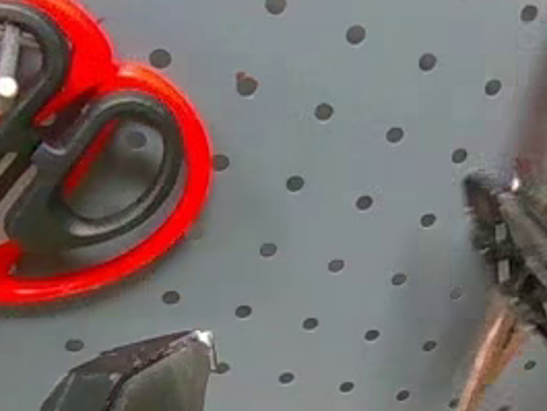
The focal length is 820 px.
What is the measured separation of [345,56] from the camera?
245 millimetres

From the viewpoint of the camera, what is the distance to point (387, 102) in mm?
253

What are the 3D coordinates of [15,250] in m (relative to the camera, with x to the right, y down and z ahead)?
(-0.070, 0.013, 0.240)

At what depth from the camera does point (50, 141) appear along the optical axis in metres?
0.225

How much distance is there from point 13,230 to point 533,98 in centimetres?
16.1

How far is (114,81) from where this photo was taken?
227mm

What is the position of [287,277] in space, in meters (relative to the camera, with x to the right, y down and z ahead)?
(0.005, 0.024, 0.276)

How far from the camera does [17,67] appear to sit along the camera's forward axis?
22.1cm

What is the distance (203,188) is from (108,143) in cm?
2.8

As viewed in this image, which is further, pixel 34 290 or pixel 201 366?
pixel 34 290

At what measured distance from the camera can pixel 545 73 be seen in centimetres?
25.8

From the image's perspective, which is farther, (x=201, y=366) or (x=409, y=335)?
(x=409, y=335)

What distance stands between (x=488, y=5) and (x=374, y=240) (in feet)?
0.276

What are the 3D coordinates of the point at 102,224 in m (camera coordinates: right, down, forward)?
(-0.047, 0.006, 0.241)

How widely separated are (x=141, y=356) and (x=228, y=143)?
16.1cm

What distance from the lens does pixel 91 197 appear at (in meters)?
0.248

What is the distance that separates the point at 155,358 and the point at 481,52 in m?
0.189

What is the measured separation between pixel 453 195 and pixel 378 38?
61 mm

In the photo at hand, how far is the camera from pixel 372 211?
0.886 ft

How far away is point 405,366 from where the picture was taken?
0.304 metres
